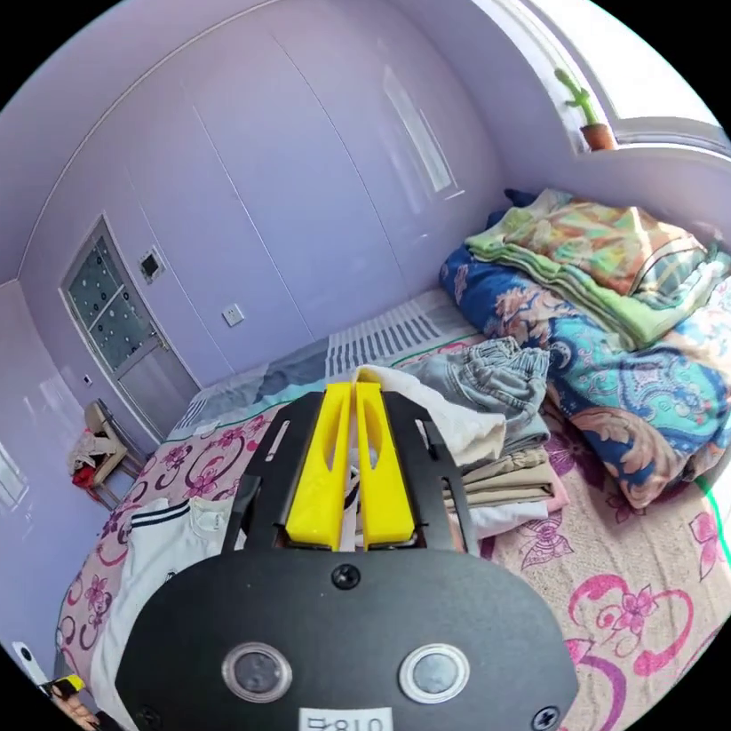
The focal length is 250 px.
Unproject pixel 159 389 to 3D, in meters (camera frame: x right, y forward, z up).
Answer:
(-1.626, 1.570, -0.160)

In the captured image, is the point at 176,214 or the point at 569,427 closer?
the point at 569,427

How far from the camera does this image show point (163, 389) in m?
1.571

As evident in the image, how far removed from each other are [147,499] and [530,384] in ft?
4.067

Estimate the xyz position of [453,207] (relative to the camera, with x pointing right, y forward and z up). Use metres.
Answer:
(0.484, 1.184, 0.858)

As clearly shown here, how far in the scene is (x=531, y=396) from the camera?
32.7 centimetres

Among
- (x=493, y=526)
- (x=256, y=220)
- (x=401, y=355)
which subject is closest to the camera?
(x=493, y=526)

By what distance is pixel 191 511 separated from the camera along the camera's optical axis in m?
0.549

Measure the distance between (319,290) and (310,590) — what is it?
1406 mm

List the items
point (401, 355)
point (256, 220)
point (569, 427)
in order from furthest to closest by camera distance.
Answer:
point (256, 220), point (401, 355), point (569, 427)

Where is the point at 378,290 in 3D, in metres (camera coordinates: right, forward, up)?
(0.076, 1.353, 0.414)

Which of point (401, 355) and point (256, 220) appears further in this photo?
point (256, 220)

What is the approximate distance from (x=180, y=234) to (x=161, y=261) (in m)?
0.226

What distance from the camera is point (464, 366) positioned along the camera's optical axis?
18.32 inches

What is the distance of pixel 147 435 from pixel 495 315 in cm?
266.2

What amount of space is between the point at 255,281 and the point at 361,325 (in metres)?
0.655

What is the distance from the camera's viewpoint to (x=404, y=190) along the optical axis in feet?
3.755

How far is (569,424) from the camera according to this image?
0.412 m

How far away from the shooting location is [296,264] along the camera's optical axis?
127.7cm

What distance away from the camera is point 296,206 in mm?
1149

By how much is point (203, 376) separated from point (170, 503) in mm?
1108

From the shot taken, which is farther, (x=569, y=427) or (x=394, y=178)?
(x=394, y=178)

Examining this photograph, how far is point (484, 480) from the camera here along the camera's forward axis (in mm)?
328
